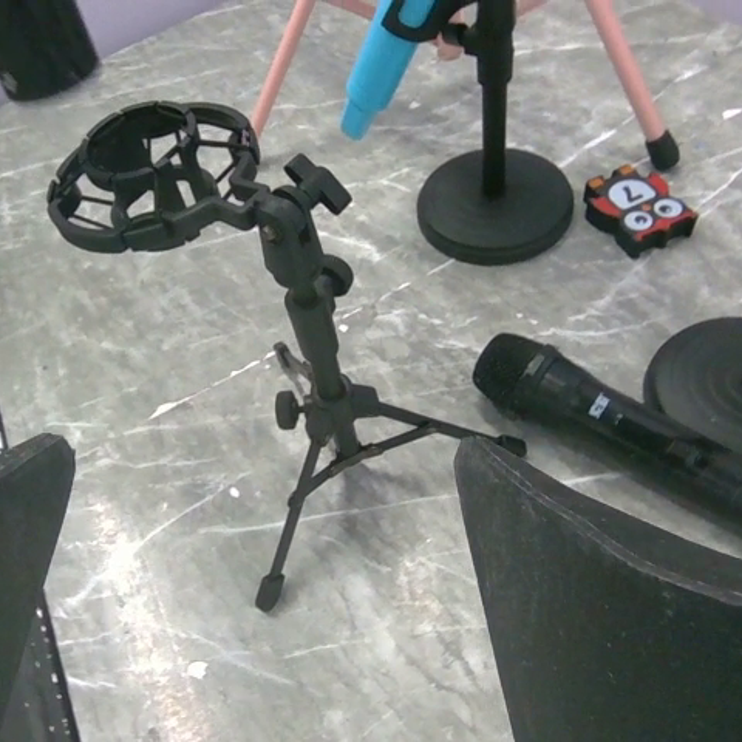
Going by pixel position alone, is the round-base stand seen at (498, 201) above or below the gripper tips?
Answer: above
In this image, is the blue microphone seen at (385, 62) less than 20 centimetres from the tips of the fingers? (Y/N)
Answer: N
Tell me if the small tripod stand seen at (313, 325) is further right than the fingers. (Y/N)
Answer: Y
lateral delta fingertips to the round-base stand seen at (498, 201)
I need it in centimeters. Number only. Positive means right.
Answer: +16.4
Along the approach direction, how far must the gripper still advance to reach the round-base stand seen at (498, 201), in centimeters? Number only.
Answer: 33.6
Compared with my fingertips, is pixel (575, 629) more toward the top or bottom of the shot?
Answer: bottom
